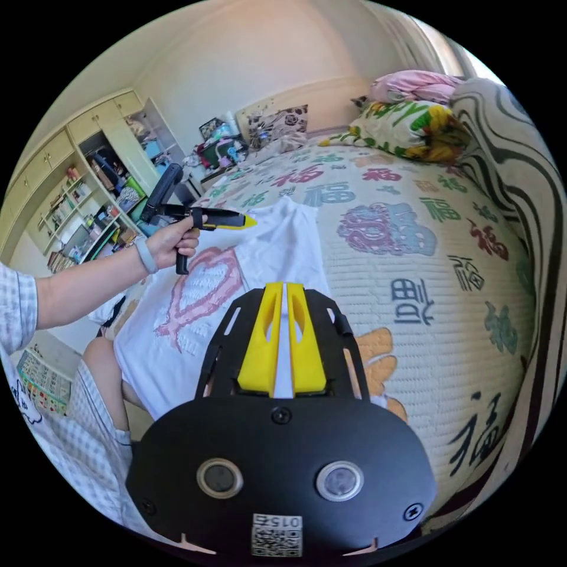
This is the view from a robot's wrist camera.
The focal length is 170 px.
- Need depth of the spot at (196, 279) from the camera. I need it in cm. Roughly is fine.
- 35 cm
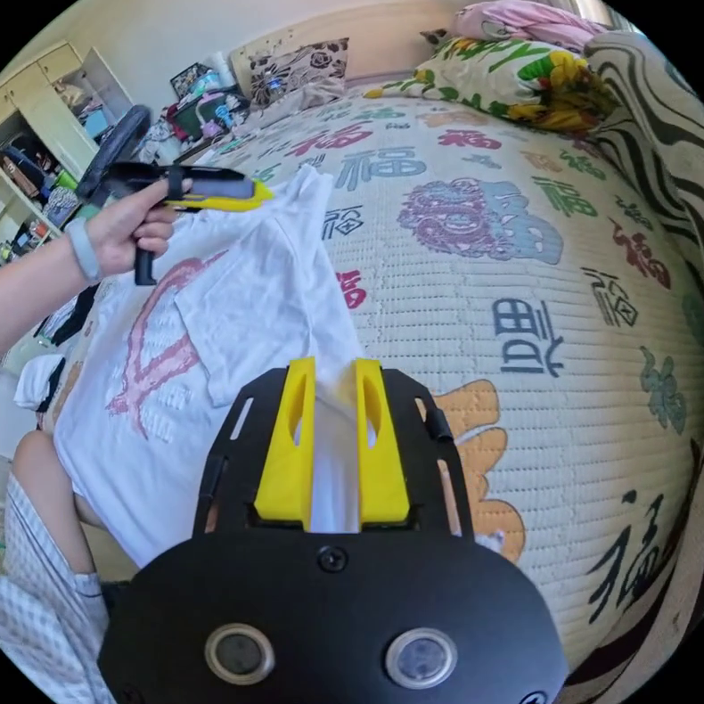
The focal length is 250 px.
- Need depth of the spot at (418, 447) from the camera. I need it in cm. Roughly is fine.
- 7 cm
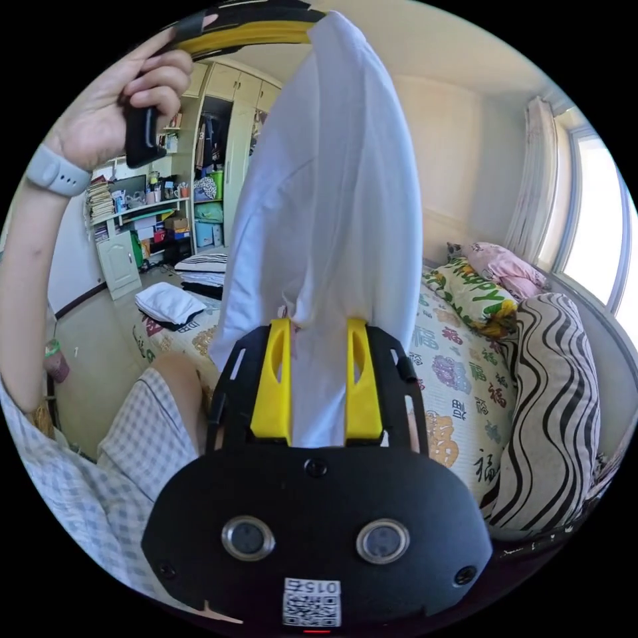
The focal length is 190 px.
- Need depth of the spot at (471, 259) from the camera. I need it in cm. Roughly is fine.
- 109 cm
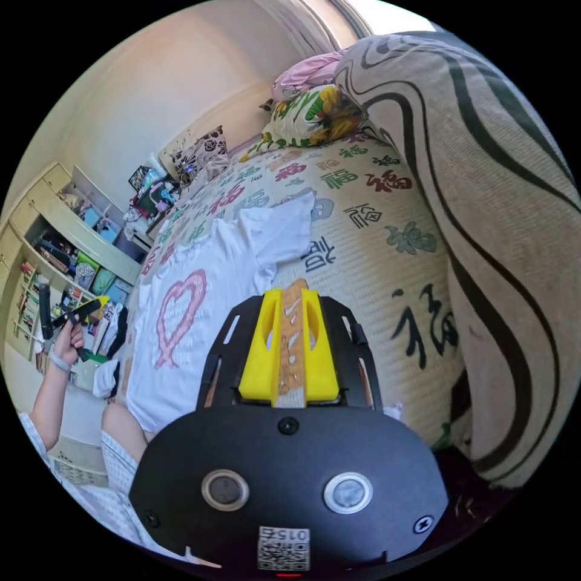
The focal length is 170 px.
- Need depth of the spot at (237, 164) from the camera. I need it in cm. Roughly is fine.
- 94 cm
